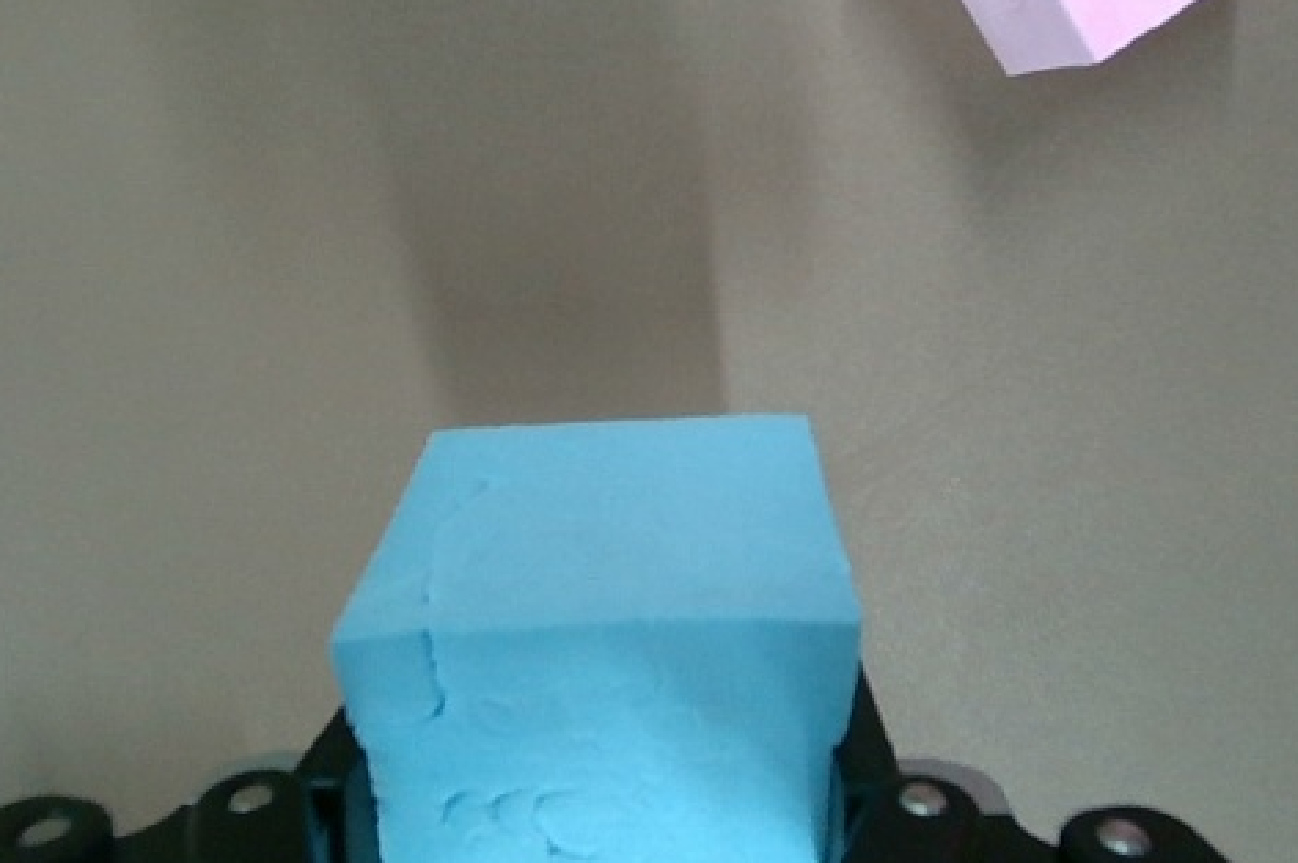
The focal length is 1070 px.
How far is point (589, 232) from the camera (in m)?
0.248
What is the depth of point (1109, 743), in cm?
26.6
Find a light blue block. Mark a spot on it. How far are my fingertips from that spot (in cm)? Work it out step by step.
Where the fingertips would meet: at (618, 738), depth ≈ 16.4 cm
Light blue block: at (600, 628), depth ≈ 11.5 cm
Ahead = object depth − fingertip depth = 11.5 − 16.4 = -4.9 cm
Right of the fingertips ≈ 0.1 cm
Down from the fingertips ≈ -3.1 cm
Straight-line distance = √(ahead² + right² + down²) = √((-4.9)² + 0.1² + (-3.1)²) = 5.8 cm
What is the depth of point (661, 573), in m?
0.123
